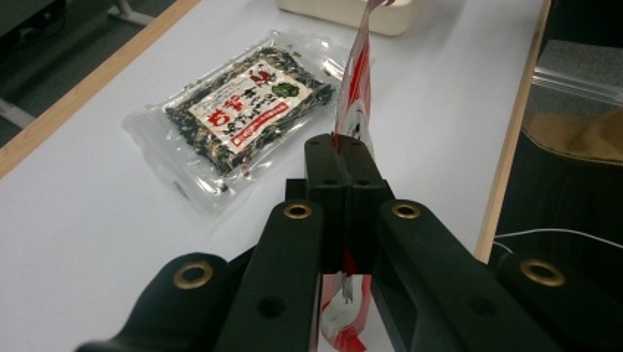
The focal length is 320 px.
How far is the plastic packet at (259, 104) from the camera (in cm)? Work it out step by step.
Real span ≈ 27.4 cm
Edges: (157, 173), (345, 48)
Span in the image = √((345 - 157)² + (173 - 48)²) = 226 px
Depth = focal length · real span / span in the image = 320 · 27.4 / 226 = 38.8 cm
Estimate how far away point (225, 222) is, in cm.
31.8
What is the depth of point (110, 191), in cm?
35.0
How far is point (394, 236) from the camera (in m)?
0.070
